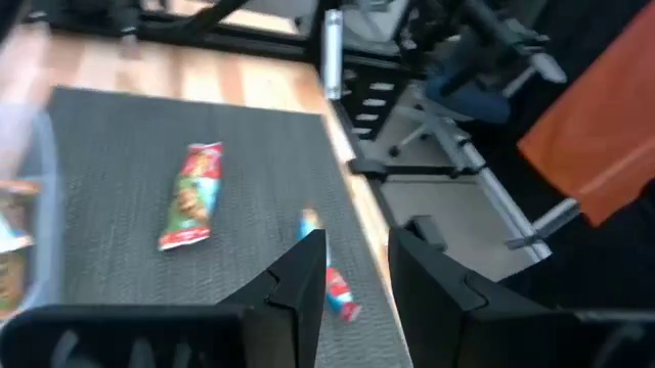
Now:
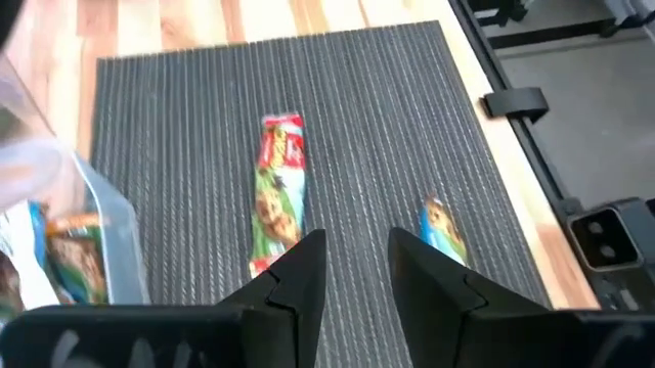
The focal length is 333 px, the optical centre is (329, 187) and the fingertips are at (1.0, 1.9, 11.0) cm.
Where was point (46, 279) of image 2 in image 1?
out of view
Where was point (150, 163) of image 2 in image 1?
[88, 160]
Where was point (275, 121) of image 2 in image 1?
[200, 148]
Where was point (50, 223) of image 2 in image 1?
out of view
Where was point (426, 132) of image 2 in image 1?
[309, 174]
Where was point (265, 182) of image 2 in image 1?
[186, 183]
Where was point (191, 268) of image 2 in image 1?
[110, 236]
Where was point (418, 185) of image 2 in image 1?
[301, 204]
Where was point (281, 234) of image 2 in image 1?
[194, 215]
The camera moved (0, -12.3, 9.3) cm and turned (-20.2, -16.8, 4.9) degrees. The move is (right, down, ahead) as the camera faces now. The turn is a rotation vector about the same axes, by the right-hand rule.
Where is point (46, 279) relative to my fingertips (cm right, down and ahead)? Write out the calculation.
Same point in image 1: out of view, so can't triangulate
Depth by eye: about 19.9 cm
Right of the camera: about -17.2 cm
Down from the camera: about 5.6 cm
Offset = (right, down, depth) - fingertips = (-17.2, 5.6, 19.9) - (1.0, 1.9, 11.0) = (-18.2, 3.7, 8.9) cm
Is that point where the fingertips would close? no
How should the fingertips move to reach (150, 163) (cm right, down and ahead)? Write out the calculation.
Same point in image 1: (88, 160)
Lens distortion: small
With the camera's turn undone = (88, 160) rotated by (20.2, 16.8, -4.9) degrees = (196, 63)
Disparity in y = 63 - 163 = -100 px
Pixels from centre = 63 - 187 = -124 px
Depth = (focal length * move down - pixels from centre * move ahead) / disparity = (333 * (-12.3) - (-124) * 9.3) / (-100) = (-4095.9 - (-1153.2)) / (-100) = -2942.7 / (-100) = 29.4 cm
Right of the camera: about -15.9 cm
Down from the camera: about -2.2 cm
Offset = (right, down, depth) - fingertips = (-15.9, -2.2, 29.4) - (1.0, 1.9, 11.0) = (-16.9, -4.1, 18.4) cm
Is that point where the fingertips would close? no
